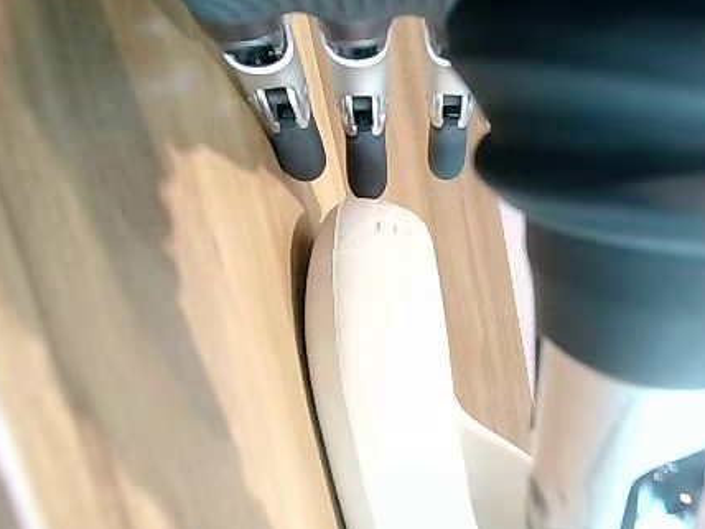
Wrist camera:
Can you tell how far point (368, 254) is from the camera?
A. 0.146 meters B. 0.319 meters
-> A. 0.146 meters
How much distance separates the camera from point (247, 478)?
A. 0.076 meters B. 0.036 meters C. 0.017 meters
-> A. 0.076 meters
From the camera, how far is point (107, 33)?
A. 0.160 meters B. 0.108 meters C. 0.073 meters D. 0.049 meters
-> C. 0.073 meters
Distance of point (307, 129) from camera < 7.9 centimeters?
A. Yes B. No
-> B. No
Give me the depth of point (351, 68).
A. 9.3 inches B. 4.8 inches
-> B. 4.8 inches
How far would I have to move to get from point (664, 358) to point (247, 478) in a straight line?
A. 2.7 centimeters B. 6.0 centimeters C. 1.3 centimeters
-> B. 6.0 centimeters
